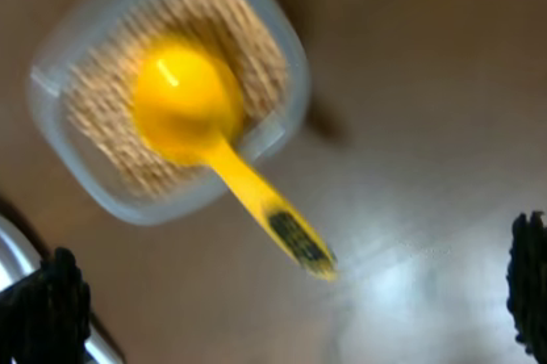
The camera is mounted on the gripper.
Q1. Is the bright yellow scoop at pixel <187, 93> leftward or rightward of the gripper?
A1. Left

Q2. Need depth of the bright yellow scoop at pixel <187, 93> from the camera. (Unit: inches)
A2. Approximately 9.7 in

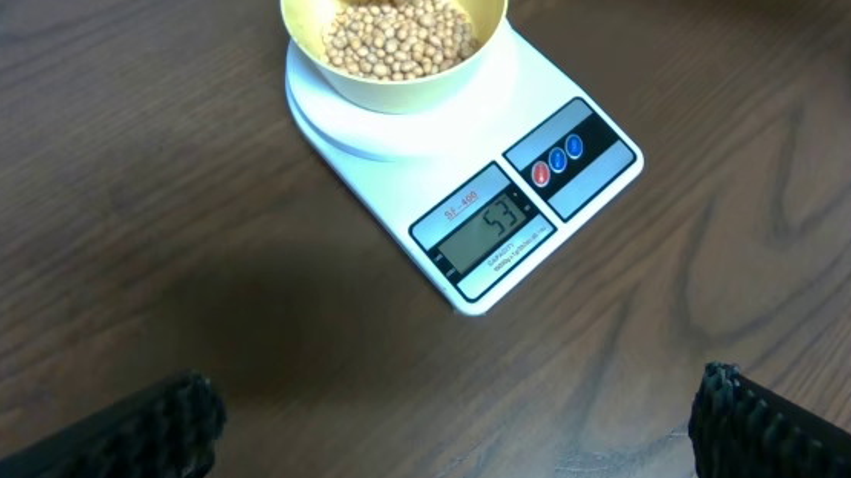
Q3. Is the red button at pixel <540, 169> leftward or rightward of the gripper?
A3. Right

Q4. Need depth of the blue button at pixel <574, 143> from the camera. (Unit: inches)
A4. Approximately 11.9 in

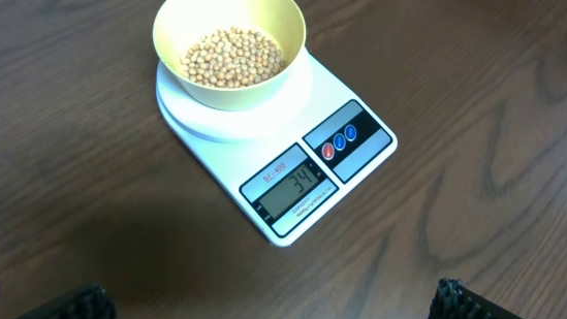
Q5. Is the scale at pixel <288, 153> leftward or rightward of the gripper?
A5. Right

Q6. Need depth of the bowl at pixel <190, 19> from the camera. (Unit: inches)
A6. Approximately 11.2 in

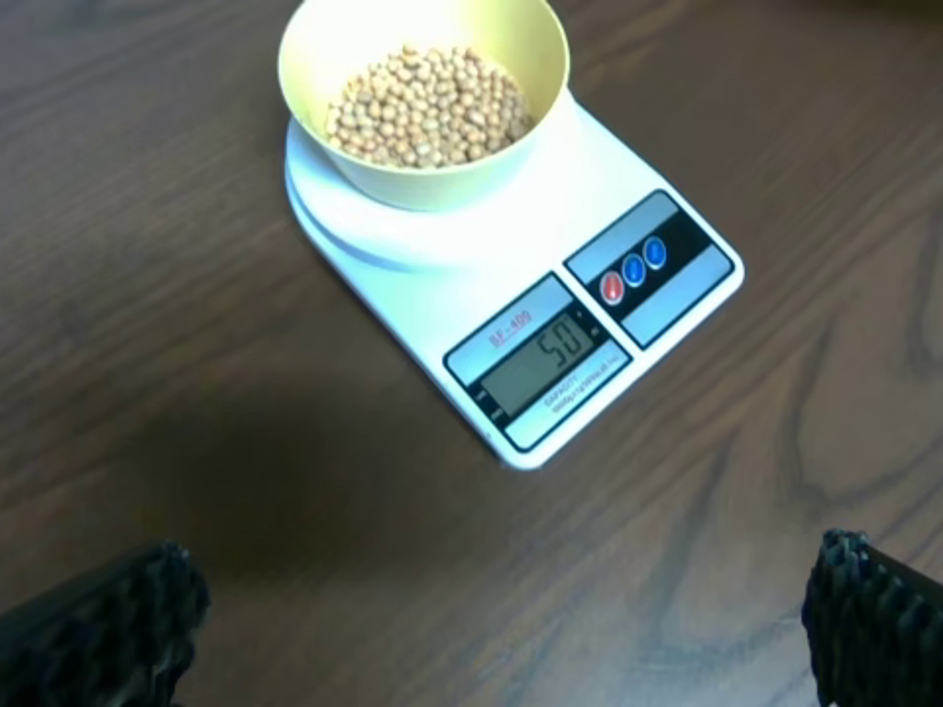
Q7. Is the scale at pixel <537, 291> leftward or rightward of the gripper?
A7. Right

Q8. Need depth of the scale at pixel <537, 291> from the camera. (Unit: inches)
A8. Approximately 11.4 in

